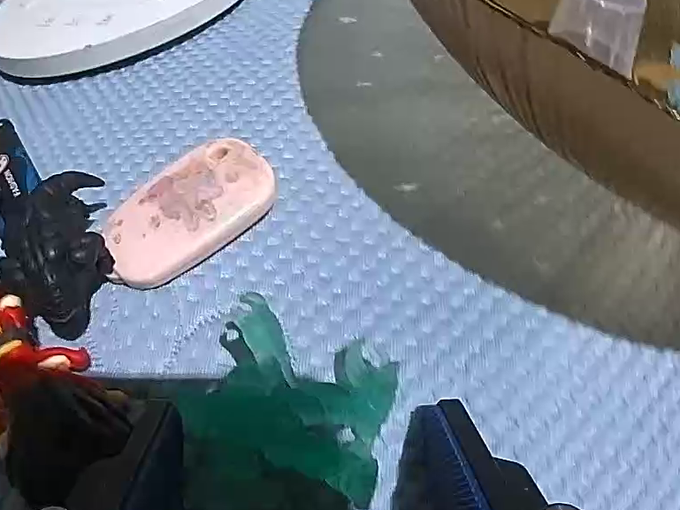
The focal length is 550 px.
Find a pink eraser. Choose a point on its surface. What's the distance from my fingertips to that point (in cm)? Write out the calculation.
Where the fingertips would meet: pixel (301, 416), depth ≈ 12.9 cm
Pink eraser: pixel (219, 186), depth ≈ 15.7 cm
Ahead = object depth - fingertip depth = 15.7 - 12.9 = 2.8 cm
Right of the fingertips ≈ -2.4 cm
Down from the fingertips ≈ -6.0 cm
Total distance = √(ahead² + right² + down²) = √(2.8² + (-2.4)² + (-6.0)²) = 7.0 cm
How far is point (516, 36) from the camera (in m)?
0.094
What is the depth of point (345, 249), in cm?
15.5
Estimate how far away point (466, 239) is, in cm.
15.1
